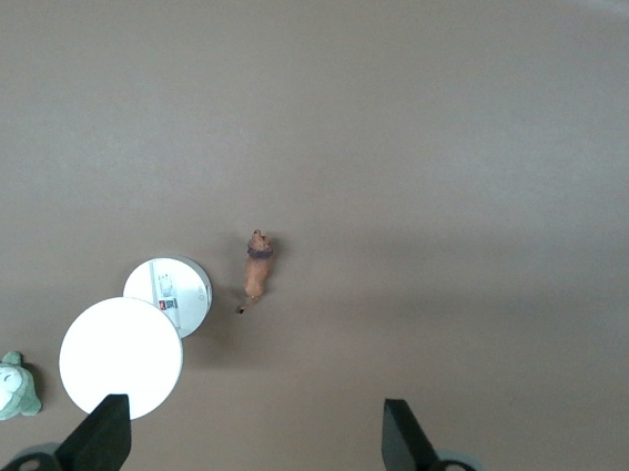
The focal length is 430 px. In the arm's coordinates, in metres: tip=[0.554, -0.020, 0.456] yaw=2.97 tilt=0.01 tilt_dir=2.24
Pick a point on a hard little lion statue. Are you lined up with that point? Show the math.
Hard little lion statue: pixel (260, 262)
Where the gripper would land: (275, 274)
Error right in the picture ~ -0.019 m
Error up in the picture ~ 0.024 m
Picture right, in the arm's axes = (cos(yaw), sin(yaw)) = (cos(2.97), sin(2.97)) = (-0.985, 0.171)
Picture up, in the arm's axes = (-sin(yaw), cos(yaw)) = (-0.171, -0.985)
Move = error right * picture right + error up * picture up = -0.019 * (-0.985, 0.171) + 0.024 * (-0.171, -0.985) = (0.015, -0.027) m
Target = tip + move = (0.554, -0.020) + (0.015, -0.027) = (0.569, -0.047) m
Length of the move = sqrt(0.015**2 + (-0.027)**2) = 0.031 m
Lined up (within 0.02 m)? 0.031 >= 0.02, so no
